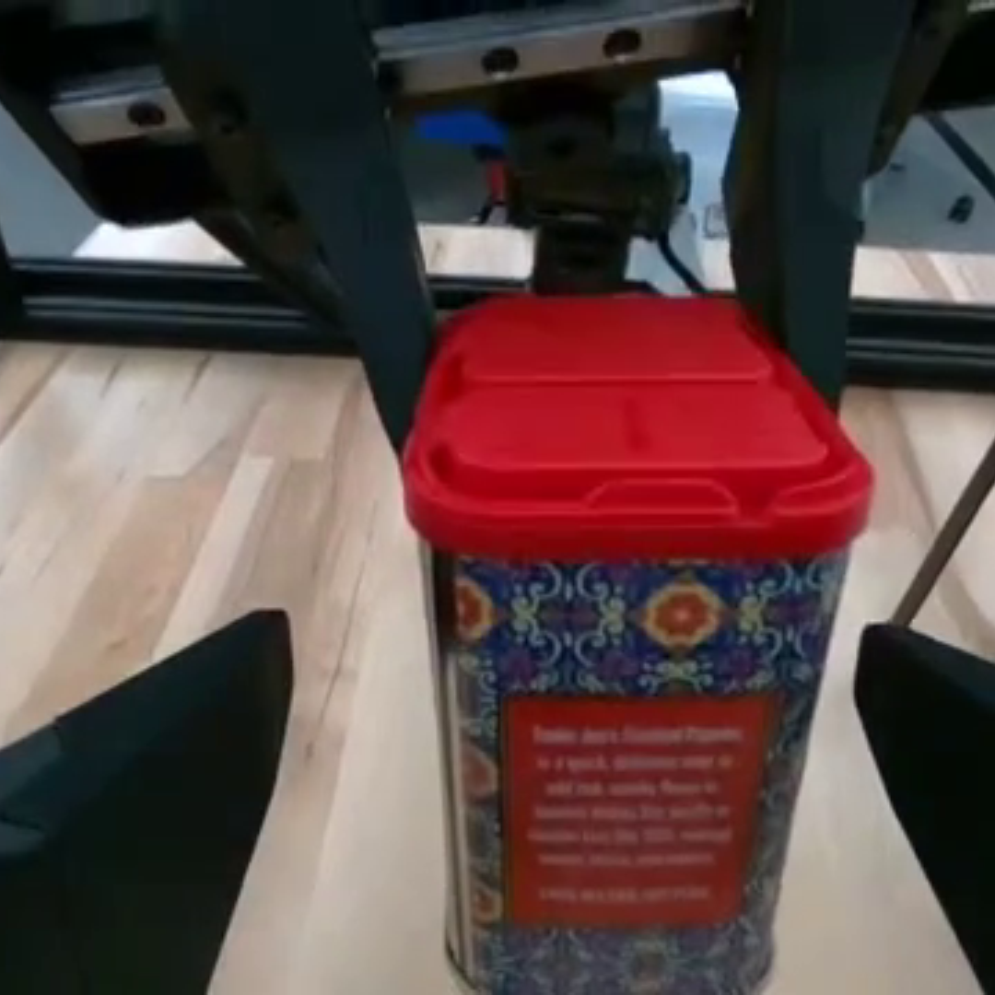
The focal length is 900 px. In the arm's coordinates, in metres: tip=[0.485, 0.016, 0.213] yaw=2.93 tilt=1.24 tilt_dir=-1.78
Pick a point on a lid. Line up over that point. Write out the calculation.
Lid: at (631, 438)
Going straight down, the gripper lands at: (582, 656)
Gap right in the image: about 0.003 m
Gap up in the image: about 0.003 m
Image right, in the arm's axes = (cos(yaw), sin(yaw)) = (cos(2.93), sin(2.93)) = (-0.978, 0.210)
Image up, in the arm's axes = (-sin(yaw), cos(yaw)) = (-0.210, -0.978)
Move = gap right * image right + gap up * image up = 0.003 * (-0.978, 0.210) + 0.003 * (-0.210, -0.978) = (-0.004, -0.002) m
Target = tip + move = (0.485, 0.016) + (-0.004, -0.002) = (0.481, 0.014) m
Length of the move = sqrt((-0.004)^2 + (-0.002)^2) = 0.004 m
Lined up before moving (within 0.02 m)? 0.004 < 0.02, so yes
